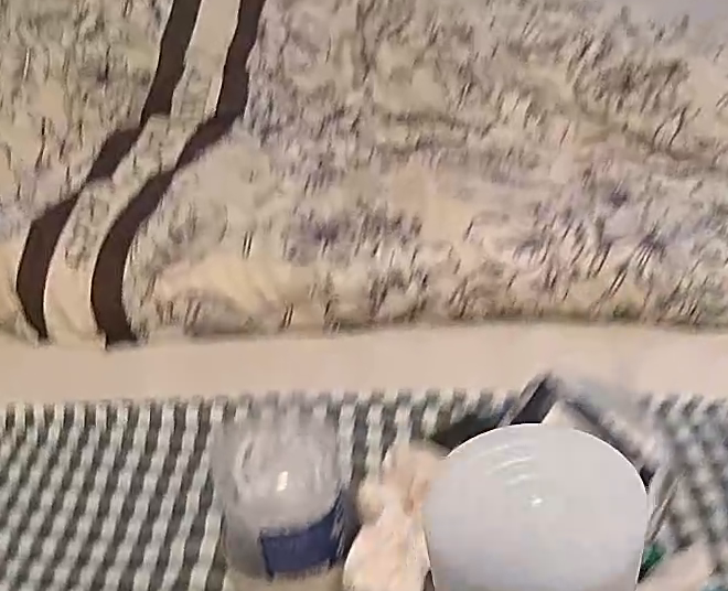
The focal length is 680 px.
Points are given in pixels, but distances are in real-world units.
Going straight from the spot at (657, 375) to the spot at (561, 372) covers eight centimetres.
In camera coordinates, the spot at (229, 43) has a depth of eighty-seven centimetres.
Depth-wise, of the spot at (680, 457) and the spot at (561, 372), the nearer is the spot at (680, 457).
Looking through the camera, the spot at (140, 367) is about fifty-five centimetres away.
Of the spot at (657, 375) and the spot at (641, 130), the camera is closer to the spot at (657, 375).
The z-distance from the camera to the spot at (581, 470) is nine centimetres.
